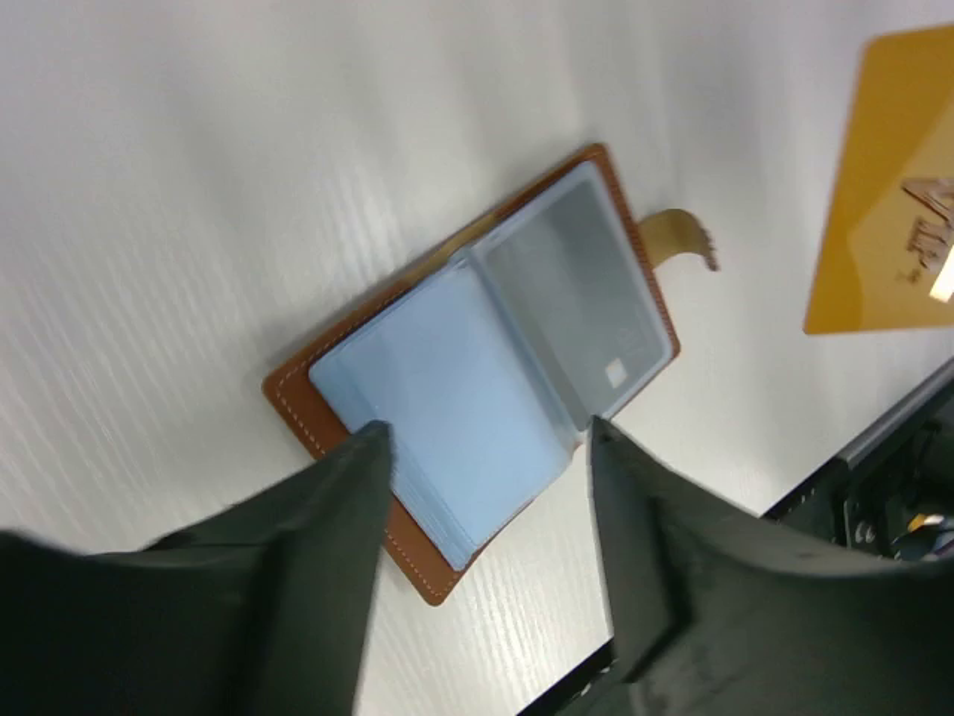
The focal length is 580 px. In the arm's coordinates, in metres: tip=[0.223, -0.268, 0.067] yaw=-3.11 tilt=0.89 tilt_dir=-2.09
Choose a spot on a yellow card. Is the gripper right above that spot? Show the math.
Yellow card: at (886, 261)
Spot straight below the gripper: (407, 399)
Error right in the image ~ 0.268 m
Error up in the image ~ 0.046 m
Image right, in the arm's axes = (cos(yaw), sin(yaw)) = (cos(-3.11), sin(-3.11)) = (-1.000, -0.032)
Image up, in the arm's axes = (-sin(yaw), cos(yaw)) = (0.032, -1.000)
Move = error right * image right + error up * image up = 0.268 * (-1.000, -0.032) + 0.046 * (0.032, -1.000) = (-0.267, -0.055) m
New position = tip + move = (0.223, -0.268) + (-0.267, -0.055) = (-0.044, -0.323) m
Distance to move = sqrt((-0.267)**2 + (-0.055)**2) = 0.273 m
Lined up (within 0.02 m)? 0.273 >= 0.02, so no
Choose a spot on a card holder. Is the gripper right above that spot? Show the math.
Card holder: at (289, 391)
Spot straight below the gripper: (407, 399)
Error right in the image ~ -0.037 m
Error up in the image ~ 0.006 m
Image right, in the arm's axes = (cos(yaw), sin(yaw)) = (cos(-3.11), sin(-3.11)) = (-1.000, -0.032)
Image up, in the arm's axes = (-sin(yaw), cos(yaw)) = (0.032, -1.000)
Move = error right * image right + error up * image up = -0.037 * (-1.000, -0.032) + 0.006 * (0.032, -1.000) = (0.037, -0.005) m
New position = tip + move = (0.223, -0.268) + (0.037, -0.005) = (0.260, -0.273) m
Distance to move = sqrt(0.037**2 + (-0.005)**2) = 0.037 m
Lined up (within 0.02 m)? 0.037 >= 0.02, so no
